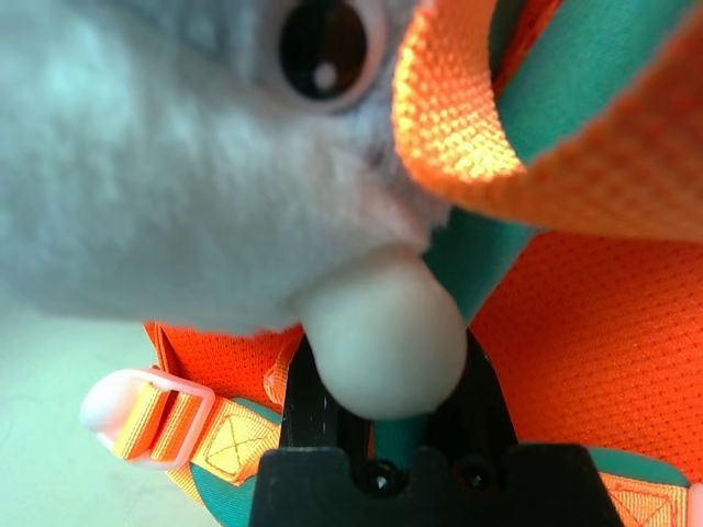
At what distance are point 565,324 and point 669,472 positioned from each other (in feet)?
0.175

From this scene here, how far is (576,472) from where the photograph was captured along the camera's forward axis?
62mm

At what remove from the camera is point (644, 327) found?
0.103 metres

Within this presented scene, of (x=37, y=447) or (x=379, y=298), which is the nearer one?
(x=379, y=298)

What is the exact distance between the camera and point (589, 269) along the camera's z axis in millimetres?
103

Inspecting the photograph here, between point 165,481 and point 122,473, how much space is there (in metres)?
0.020

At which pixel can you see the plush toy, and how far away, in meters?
(166, 144), 0.055 meters

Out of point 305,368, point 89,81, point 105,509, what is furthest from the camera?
point 105,509

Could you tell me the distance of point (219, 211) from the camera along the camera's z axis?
60mm

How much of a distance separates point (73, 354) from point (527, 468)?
239 mm

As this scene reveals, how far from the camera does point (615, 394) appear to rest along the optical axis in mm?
111

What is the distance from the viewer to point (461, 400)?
78mm

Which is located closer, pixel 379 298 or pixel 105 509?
pixel 379 298

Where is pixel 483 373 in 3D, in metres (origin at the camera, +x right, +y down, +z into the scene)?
(0.027, 0.021, 0.084)

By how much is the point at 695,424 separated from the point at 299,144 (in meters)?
0.124

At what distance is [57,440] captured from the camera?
19.6 cm

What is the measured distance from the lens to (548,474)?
6.1 cm

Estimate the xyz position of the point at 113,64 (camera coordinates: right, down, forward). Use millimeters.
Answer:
(-29, -25, 53)
